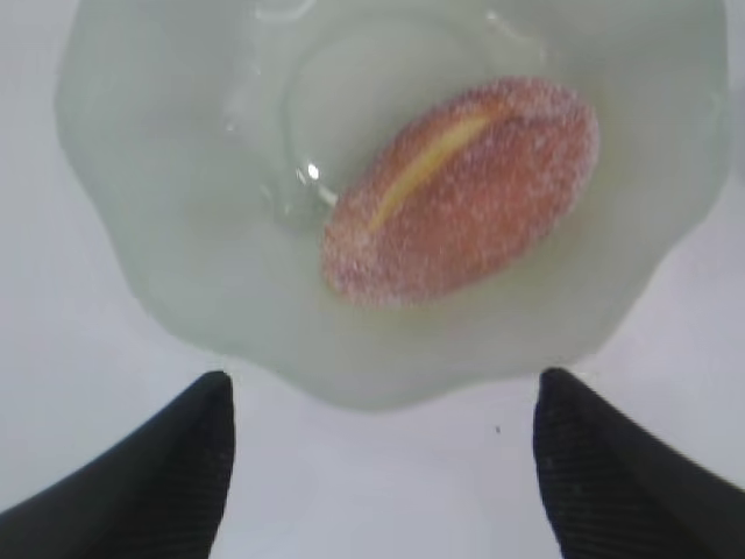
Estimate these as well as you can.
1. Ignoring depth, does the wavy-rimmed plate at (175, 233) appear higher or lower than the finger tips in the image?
higher
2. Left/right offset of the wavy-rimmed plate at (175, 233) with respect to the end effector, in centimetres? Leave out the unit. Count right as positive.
-8.6
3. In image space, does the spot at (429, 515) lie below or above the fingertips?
below
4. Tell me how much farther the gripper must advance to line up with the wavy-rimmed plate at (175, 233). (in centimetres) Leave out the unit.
12.8
